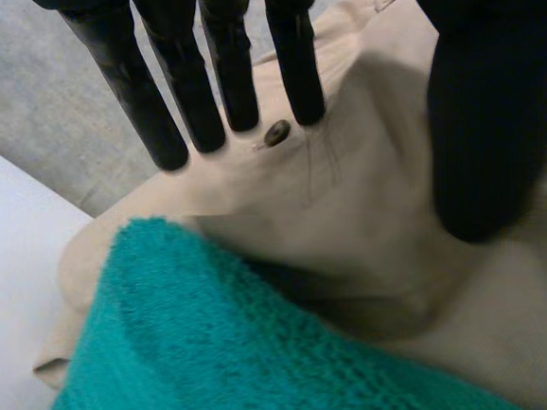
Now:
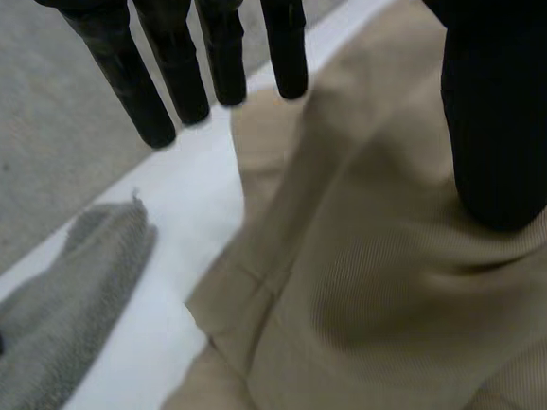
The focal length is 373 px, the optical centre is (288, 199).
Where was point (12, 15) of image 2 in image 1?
out of view
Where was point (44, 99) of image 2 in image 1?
out of view
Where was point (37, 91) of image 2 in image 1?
out of view
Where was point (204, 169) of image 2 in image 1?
out of view
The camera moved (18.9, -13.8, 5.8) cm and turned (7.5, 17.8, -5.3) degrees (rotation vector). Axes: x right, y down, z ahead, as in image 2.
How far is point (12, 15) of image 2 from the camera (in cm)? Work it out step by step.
In image 1: out of view, so can't triangulate
Depth ≈ 44.3 cm
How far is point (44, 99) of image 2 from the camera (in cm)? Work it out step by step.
In image 1: out of view, so can't triangulate
Depth ≈ 47.5 cm
